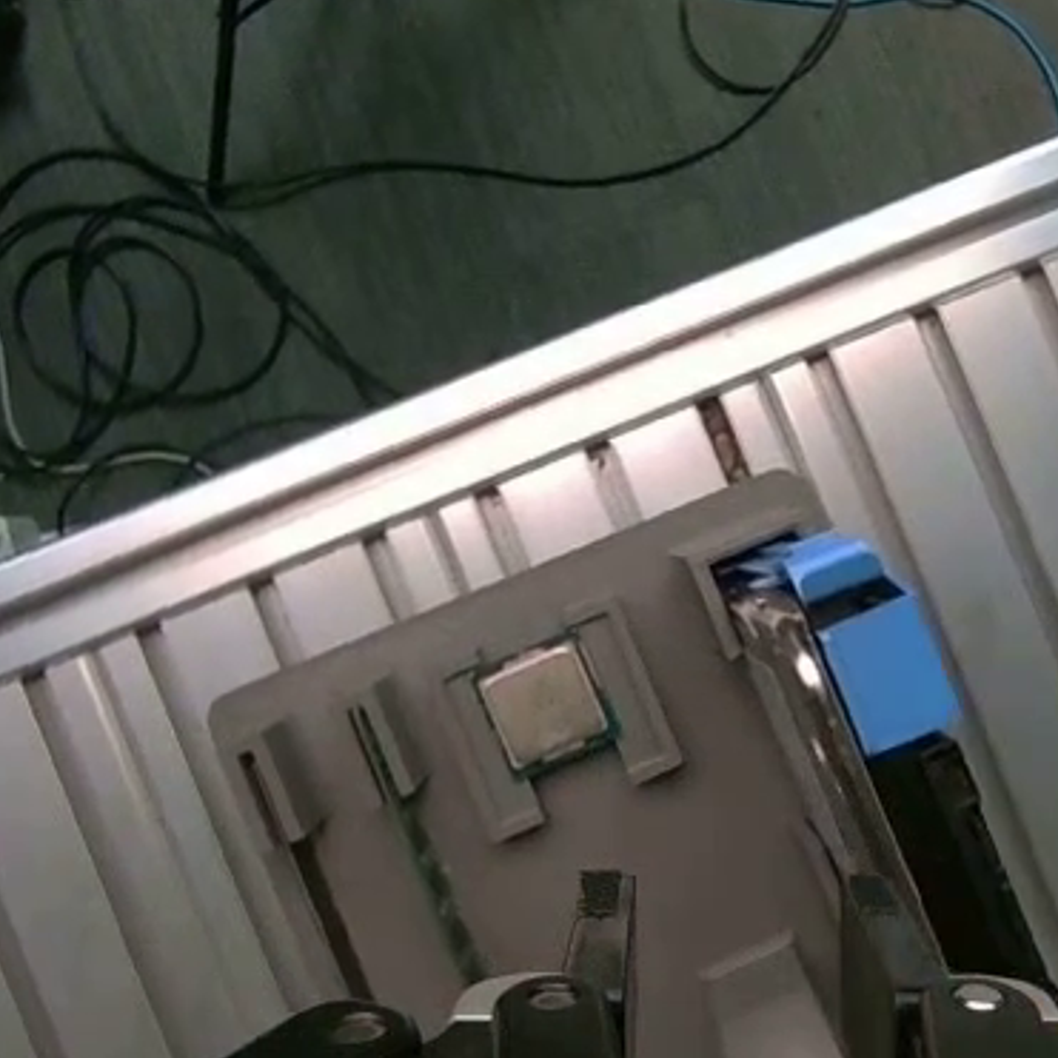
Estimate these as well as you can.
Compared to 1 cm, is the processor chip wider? Yes.
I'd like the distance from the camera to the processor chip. 35.2 cm.
